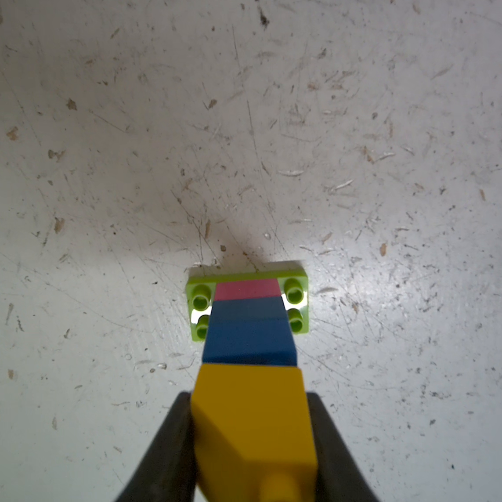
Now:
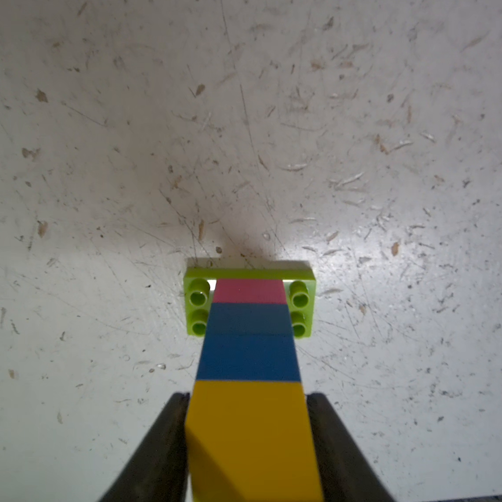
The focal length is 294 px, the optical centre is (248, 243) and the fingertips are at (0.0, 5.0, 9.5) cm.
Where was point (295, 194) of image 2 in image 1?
[294, 197]
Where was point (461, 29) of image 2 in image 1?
[430, 62]
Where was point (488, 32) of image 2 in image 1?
[452, 65]
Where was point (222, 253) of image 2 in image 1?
[226, 251]
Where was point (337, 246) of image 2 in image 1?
[331, 246]
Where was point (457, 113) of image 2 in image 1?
[431, 130]
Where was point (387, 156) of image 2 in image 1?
[373, 165]
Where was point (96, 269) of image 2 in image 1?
[106, 266]
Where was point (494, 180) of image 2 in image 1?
[466, 189]
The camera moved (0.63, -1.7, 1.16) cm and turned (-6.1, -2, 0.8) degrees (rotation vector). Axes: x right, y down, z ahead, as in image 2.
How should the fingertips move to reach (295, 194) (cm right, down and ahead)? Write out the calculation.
Match in image 1: (294, 197)
Lens distortion: small
Without the rotation = (294, 197) rotated by (6.1, 2, -0.8) degrees = (305, 163)
Disparity in y = 163 - 194 = -31 px
Pixels from centre = 163 - 243 = -80 px
Depth = (focal length * move down - pixels from centre * move ahead) / disparity = (294 * (-1.7) - (-80) * 1.16) / (-31) = (-499.8 - (-92.8)) / (-31) = -407 / (-31) = 13.1 cm
Right of the camera: about 2.1 cm
Down from the camera: about -2.0 cm
Offset = (right, down, depth) - fingertips = (2.1, -2.0, 13.1) - (0.0, 5.0, 9.5) = (2.1, -7.0, 3.6) cm
Between the fingers? no
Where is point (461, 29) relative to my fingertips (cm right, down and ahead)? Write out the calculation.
Match in image 1: (430, 62)
Lens distortion: small
Without the rotation = (430, 62) rotated by (6.1, 2, -0.8) degrees = (457, 8)
Disparity in y = 8 - 29 = -21 px
Pixels from centre = 8 - 243 = -235 px
Depth = (focal length * move down - pixels from centre * move ahead) / disparity = (294 * (-1.7) - (-235) * 1.16) / (-21) = (-499.8 - (-272.6)) / (-21) = -227.2 / (-21) = 10.8 cm
Right of the camera: about 7.8 cm
Down from the camera: about -7.4 cm
Offset = (right, down, depth) - fingertips = (7.8, -7.4, 10.8) - (0.0, 5.0, 9.5) = (7.8, -12.4, 1.3) cm
Between the fingers? no
